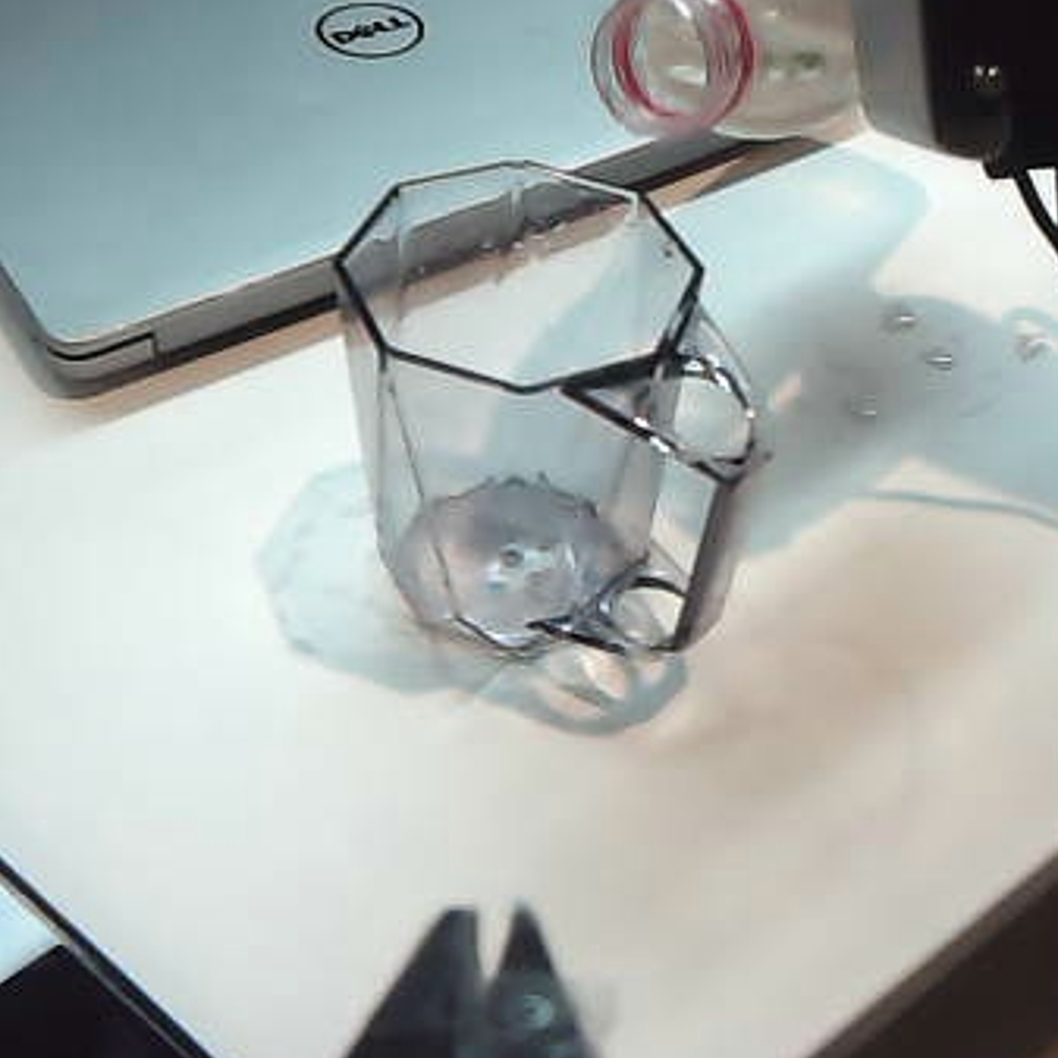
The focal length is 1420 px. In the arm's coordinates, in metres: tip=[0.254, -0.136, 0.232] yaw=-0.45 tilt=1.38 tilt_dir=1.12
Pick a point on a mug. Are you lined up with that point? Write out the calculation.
Mug: pixel (538, 412)
Going straight down, the gripper lands: below the image
Offset right in the image: about -0.008 m
Offset up in the image: about 0.174 m
Image right, in the arm's axes = (cos(yaw), sin(yaw)) = (cos(-0.45), sin(-0.45)) = (0.900, -0.435)
Image up, in the arm's axes = (-sin(yaw), cos(yaw)) = (0.435, 0.900)
Move = offset right * image right + offset up * image up = -0.008 * (0.900, -0.435) + 0.174 * (0.435, 0.900) = (0.068, 0.160) m
Target = tip + move = (0.254, -0.136) + (0.068, 0.160) = (0.322, 0.024) m
Distance to move = sqrt(0.068^2 + 0.160^2) = 0.174 m
Lined up (within 0.02 m)? 0.174 >= 0.02, so no
